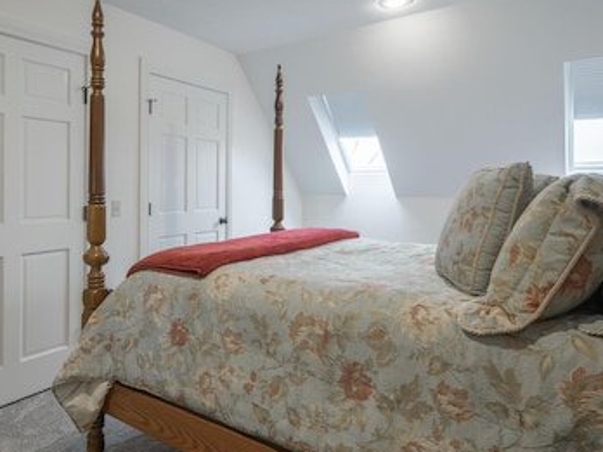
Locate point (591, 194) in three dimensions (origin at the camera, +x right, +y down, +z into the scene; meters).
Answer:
(0.63, -0.08, 1.17)

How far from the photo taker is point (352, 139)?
476 centimetres

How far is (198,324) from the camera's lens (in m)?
1.64

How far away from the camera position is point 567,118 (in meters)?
3.71

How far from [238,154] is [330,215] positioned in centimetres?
129

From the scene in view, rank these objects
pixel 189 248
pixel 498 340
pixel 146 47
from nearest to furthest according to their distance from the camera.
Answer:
pixel 498 340 < pixel 189 248 < pixel 146 47

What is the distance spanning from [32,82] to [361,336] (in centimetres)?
225

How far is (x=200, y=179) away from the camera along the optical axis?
3.64 meters

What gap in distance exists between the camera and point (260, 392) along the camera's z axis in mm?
1506

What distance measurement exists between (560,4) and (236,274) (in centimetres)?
275

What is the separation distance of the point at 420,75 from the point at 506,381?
2960 millimetres

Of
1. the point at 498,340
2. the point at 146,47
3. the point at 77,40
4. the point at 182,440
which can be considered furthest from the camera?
the point at 146,47

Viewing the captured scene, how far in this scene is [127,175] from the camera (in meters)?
3.01

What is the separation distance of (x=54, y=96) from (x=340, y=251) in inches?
73.0

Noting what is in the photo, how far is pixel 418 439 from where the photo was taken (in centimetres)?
130

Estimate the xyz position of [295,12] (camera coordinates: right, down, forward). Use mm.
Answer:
(-57, -1490, 3177)

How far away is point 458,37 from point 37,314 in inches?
130

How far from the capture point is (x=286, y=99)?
4.29 meters

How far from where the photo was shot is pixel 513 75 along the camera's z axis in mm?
3515

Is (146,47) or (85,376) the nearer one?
(85,376)

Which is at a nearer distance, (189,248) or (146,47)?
(189,248)

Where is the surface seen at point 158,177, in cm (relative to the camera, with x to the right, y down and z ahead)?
(-105, -35, 325)

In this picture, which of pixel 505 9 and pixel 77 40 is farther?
pixel 505 9
